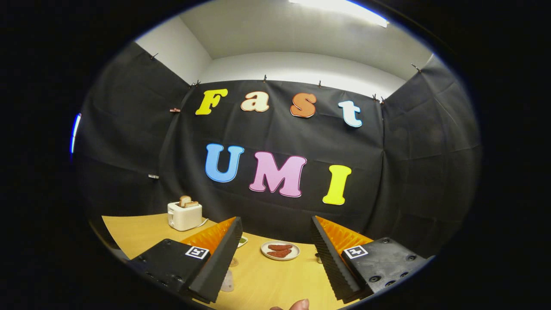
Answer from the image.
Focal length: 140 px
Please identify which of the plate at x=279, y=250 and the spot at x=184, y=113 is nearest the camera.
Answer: plate at x=279, y=250
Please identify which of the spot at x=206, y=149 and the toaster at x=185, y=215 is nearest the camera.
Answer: toaster at x=185, y=215
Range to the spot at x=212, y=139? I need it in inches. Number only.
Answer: 40.3
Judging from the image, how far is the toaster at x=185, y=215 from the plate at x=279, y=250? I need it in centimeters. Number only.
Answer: 53.7
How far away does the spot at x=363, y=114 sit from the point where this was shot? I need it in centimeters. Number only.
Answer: 95.3
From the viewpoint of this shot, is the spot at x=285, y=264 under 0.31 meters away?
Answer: no
